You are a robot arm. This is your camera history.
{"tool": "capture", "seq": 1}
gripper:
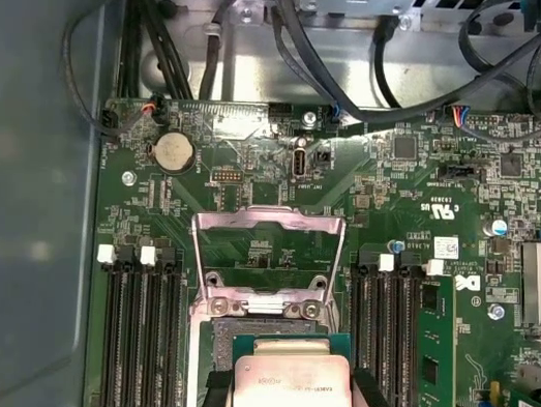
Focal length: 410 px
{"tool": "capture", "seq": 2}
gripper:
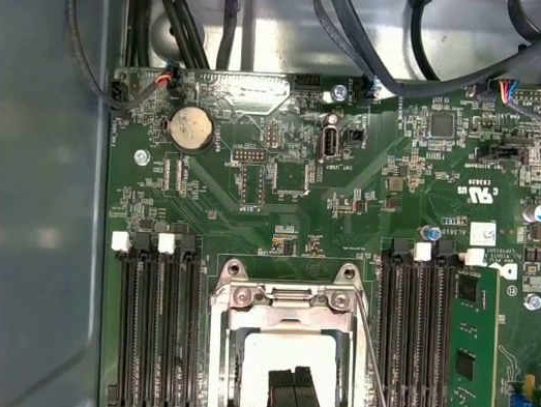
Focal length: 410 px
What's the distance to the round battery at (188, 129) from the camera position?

0.194 m.

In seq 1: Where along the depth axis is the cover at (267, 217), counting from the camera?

It's roughly 0.159 m from the lens.

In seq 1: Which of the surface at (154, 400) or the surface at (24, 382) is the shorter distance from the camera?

The surface at (24, 382) is the nearer one.

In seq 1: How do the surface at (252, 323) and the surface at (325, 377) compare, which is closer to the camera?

It's the surface at (325, 377).

